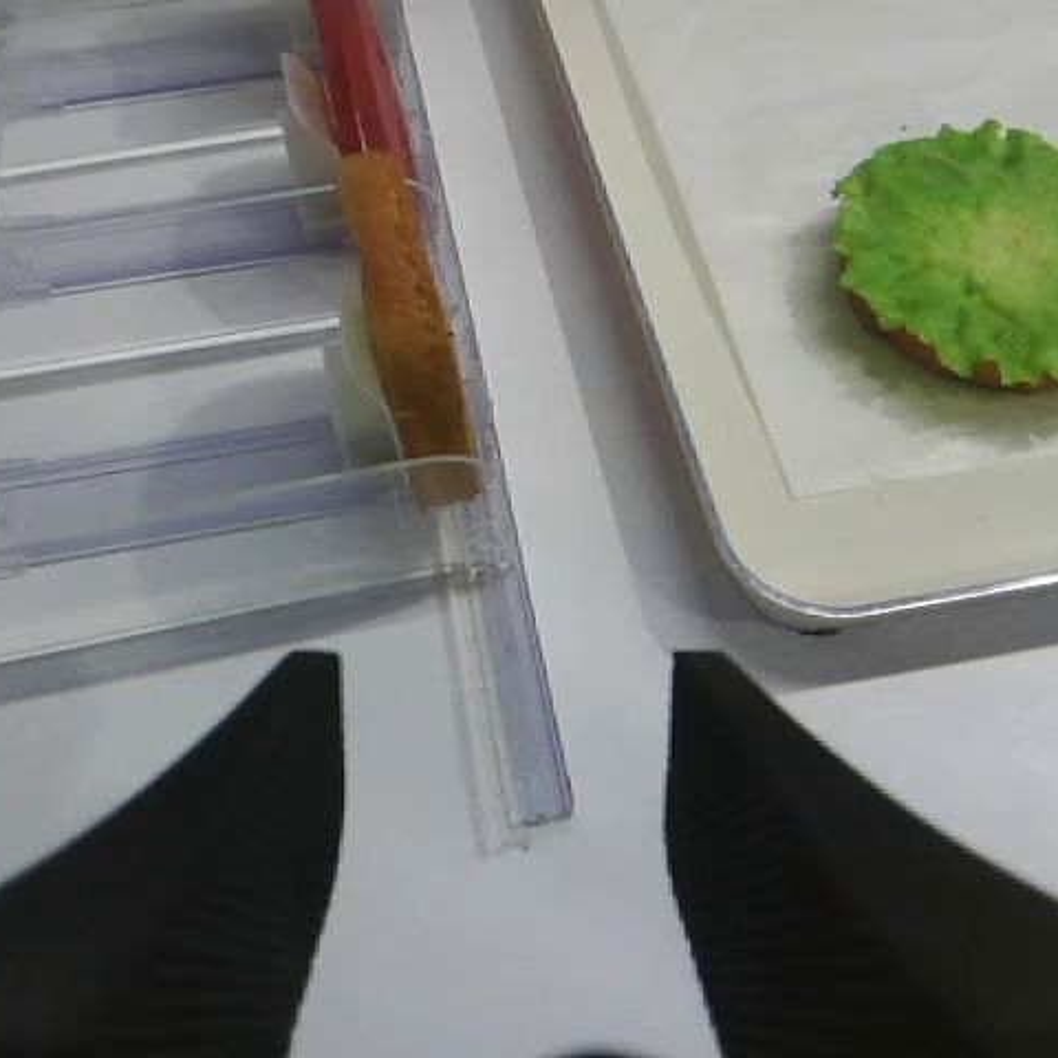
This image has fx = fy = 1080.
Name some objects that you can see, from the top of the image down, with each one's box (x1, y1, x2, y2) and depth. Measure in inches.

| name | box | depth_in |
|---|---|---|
| red tomato slice | [311, 0, 414, 176] | 13.2 |
| brown bread slice | [342, 150, 483, 507] | 10.0 |

